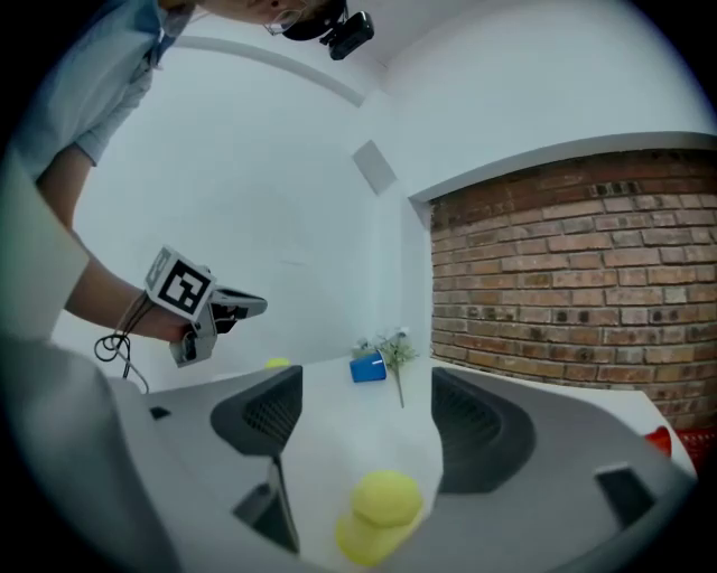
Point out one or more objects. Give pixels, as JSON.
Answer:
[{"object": "yellow cup", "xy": [381, 514]}]

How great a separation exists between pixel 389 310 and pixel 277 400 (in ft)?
2.11

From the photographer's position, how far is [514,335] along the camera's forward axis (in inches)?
18.35

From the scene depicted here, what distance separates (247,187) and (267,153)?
17.4cm

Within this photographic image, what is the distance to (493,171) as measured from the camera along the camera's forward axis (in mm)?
458

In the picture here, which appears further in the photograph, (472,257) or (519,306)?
(472,257)

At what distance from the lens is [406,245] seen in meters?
0.69

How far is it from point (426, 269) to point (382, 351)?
1.495 feet

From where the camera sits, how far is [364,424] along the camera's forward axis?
228 millimetres

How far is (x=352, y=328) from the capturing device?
67.1 centimetres

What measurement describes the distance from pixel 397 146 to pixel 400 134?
126mm

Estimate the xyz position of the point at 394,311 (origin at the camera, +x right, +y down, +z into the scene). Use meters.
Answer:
(0.123, 0.104, 0.665)

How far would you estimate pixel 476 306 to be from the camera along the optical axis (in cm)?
59.1

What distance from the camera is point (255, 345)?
0.46 m

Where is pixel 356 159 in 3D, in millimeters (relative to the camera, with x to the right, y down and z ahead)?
(-36, -610, 703)

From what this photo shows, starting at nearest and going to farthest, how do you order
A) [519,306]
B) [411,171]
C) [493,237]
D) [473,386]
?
[473,386] < [519,306] < [493,237] < [411,171]

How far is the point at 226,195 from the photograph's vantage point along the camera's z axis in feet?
1.39

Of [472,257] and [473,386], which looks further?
[472,257]
